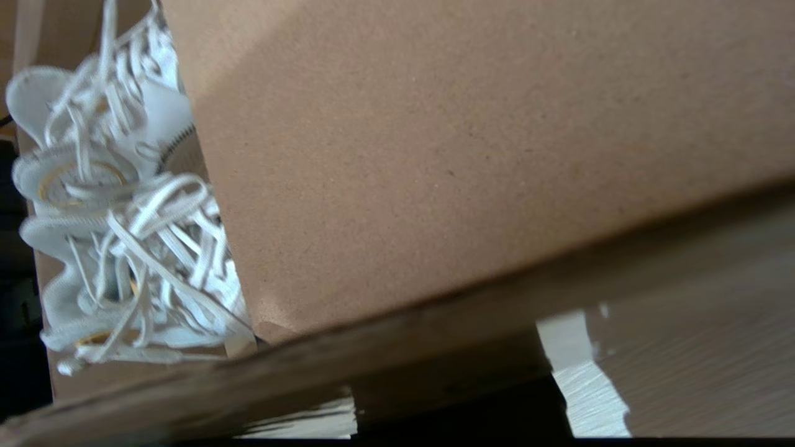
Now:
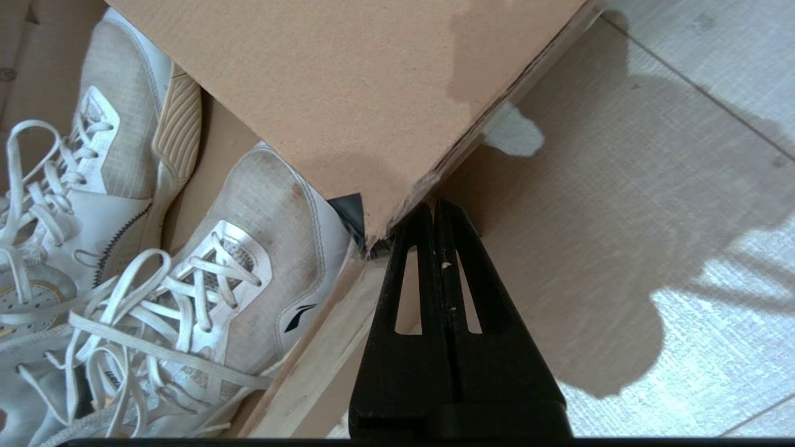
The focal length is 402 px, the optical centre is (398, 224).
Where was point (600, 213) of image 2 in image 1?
out of view
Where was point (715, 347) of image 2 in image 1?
out of view
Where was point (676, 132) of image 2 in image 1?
out of view
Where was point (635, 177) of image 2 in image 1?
out of view
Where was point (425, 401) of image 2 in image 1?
on the gripper
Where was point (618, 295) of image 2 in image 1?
out of view
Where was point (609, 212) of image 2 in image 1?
out of view
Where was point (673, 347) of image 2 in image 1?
out of view
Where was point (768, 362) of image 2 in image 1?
out of view
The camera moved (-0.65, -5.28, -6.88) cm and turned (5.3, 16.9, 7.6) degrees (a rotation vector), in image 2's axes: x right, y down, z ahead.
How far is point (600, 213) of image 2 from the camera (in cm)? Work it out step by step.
In image 1: out of view, so can't triangulate
Depth by eye ≈ 18.9 cm
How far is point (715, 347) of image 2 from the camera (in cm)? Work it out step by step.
In image 1: out of view, so can't triangulate
Depth by eye ≈ 17.0 cm
